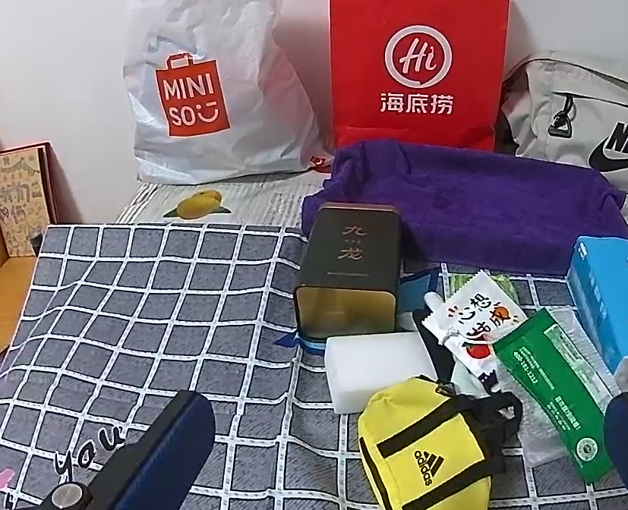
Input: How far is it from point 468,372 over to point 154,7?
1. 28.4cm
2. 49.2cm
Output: 2. 49.2cm
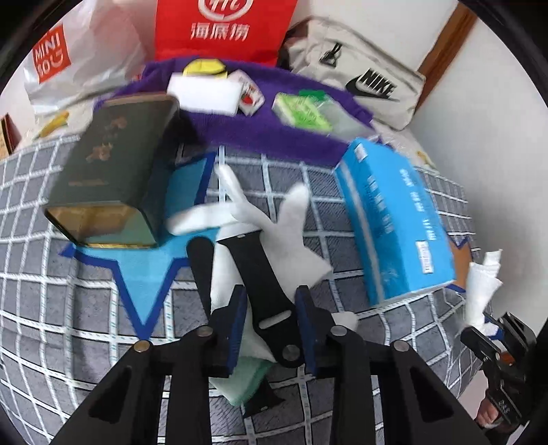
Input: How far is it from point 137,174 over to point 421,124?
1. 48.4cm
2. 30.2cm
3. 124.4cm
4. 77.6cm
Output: 4. 77.6cm
